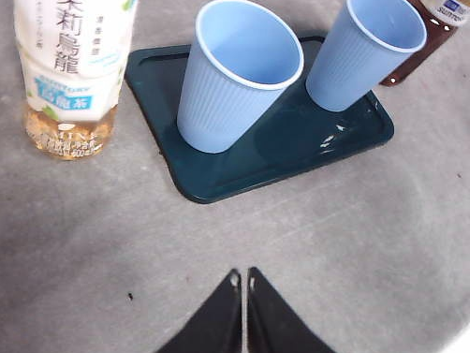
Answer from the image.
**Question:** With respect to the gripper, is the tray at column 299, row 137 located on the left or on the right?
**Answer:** Right

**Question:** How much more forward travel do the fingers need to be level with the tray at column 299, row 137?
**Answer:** About 31.4 centimetres

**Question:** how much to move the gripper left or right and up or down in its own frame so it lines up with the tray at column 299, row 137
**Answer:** 5.4 centimetres right, 4.0 centimetres down

